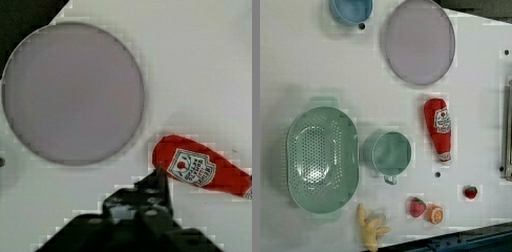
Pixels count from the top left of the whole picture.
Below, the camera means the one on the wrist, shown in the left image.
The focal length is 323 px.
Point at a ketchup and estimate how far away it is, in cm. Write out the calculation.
Location: (199, 169)
Edges: (196, 186), (210, 148)
Apparent span = sqrt((210 - 196)**2 + (186 - 148)**2) = 40 px
Actual span ~ 7.0 cm
Depth = focal length * actual span / apparent span = 323 * 7.0 / 40 = 56.5 cm
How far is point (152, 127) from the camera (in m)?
0.579
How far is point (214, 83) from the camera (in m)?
0.586
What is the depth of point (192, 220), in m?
0.587
